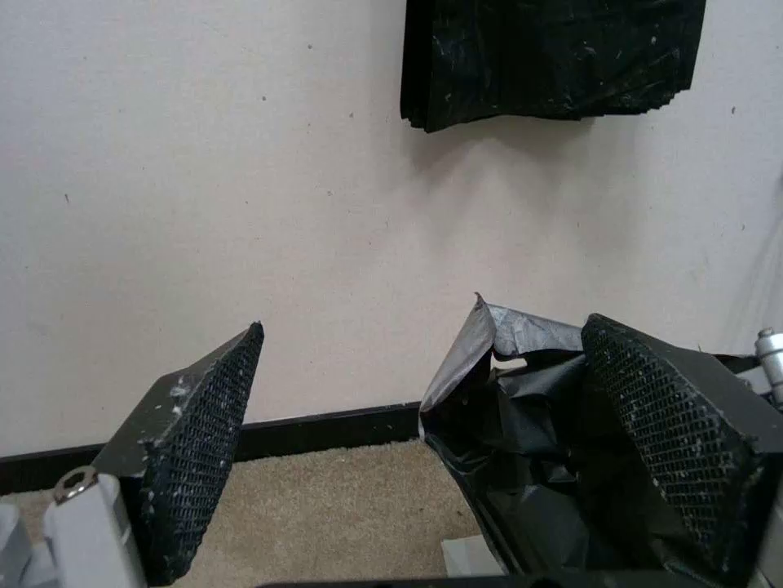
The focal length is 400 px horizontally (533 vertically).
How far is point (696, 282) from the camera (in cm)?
63.6
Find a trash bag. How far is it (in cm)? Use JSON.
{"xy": [488, 58], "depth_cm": 43.2}
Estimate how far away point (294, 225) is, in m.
0.545
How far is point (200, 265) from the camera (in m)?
0.549
